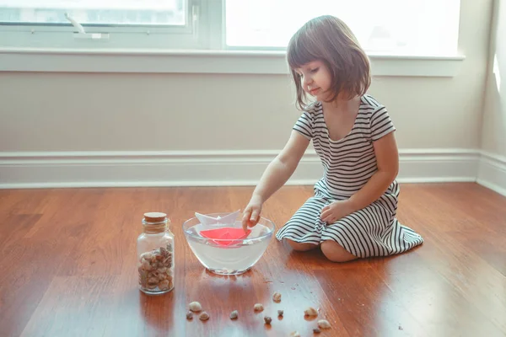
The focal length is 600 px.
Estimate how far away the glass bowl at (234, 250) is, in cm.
132.8
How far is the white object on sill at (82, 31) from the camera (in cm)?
218.4
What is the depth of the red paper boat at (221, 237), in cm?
138.8
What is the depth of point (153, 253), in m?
1.23
